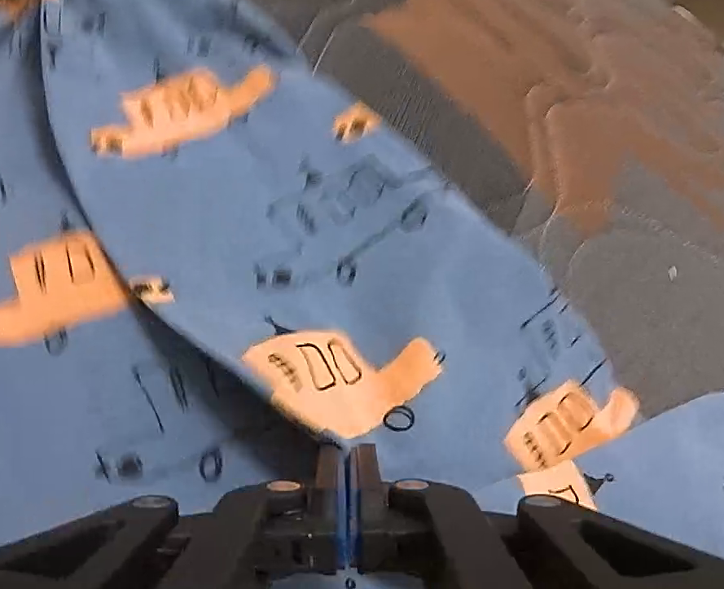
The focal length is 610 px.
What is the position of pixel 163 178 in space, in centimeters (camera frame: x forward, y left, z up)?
(25.5, 8.8, 5.2)

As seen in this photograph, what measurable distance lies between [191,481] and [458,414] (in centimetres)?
8.7

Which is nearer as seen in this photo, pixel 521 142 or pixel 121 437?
pixel 121 437

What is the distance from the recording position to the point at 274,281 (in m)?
0.214

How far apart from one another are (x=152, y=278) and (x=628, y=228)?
0.316 metres

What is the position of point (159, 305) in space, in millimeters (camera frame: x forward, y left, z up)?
(201, 70, -3)

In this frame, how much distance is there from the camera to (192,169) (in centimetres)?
26.2

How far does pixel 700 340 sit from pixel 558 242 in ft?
0.370

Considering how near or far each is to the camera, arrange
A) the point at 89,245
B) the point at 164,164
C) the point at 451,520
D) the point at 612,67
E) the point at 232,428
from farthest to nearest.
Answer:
the point at 612,67, the point at 164,164, the point at 89,245, the point at 232,428, the point at 451,520

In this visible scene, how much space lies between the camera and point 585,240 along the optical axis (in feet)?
1.180

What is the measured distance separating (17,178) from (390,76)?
26.4 cm

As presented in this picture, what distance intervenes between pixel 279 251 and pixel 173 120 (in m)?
0.114

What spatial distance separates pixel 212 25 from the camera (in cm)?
32.8

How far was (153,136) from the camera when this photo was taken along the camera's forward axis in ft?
0.901

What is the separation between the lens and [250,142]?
11.15 inches

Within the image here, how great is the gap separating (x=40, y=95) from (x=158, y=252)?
13.5 centimetres

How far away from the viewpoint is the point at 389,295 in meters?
0.218

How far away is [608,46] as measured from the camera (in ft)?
2.080

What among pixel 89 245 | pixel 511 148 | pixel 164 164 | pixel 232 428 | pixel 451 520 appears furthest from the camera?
pixel 511 148

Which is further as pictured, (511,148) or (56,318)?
(511,148)

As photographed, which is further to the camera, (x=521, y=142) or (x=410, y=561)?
(x=521, y=142)

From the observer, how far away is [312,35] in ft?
1.366

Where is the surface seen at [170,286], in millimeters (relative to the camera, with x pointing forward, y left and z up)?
(207, 67, 3)
